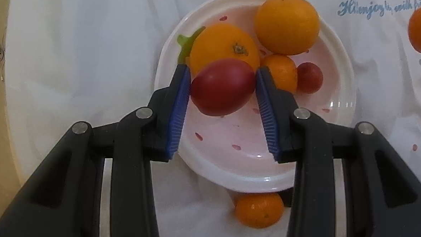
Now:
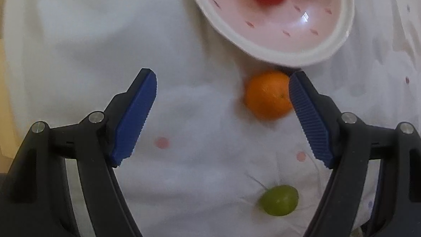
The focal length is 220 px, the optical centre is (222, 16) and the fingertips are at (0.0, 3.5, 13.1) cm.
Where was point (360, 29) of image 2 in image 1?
[363, 114]
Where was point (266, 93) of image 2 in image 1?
[256, 210]
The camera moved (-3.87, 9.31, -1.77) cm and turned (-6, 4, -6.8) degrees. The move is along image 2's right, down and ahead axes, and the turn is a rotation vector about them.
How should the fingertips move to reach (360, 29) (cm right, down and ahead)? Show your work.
Match in image 1: (363, 114)
Lens distortion: too large to triangulate
Depth by eye ≈ 23.9 cm
Right of the camera ≈ 17.5 cm
Down from the camera ≈ 1.6 cm
Offset = (right, down, depth) - fingertips = (17.5, 1.6, 23.9) - (0.0, 3.5, 13.1) = (17.5, -1.9, 10.8) cm
Between the fingers? no
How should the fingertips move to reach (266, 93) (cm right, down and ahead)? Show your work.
Match in image 1: (256, 210)
Lens distortion: too large to triangulate
Depth by eye ≈ 16.3 cm
Right of the camera ≈ 3.5 cm
Down from the camera ≈ 6.0 cm
Offset = (right, down, depth) - fingertips = (3.5, 6.0, 16.3) - (0.0, 3.5, 13.1) = (3.5, 2.5, 3.2) cm
Between the fingers? no
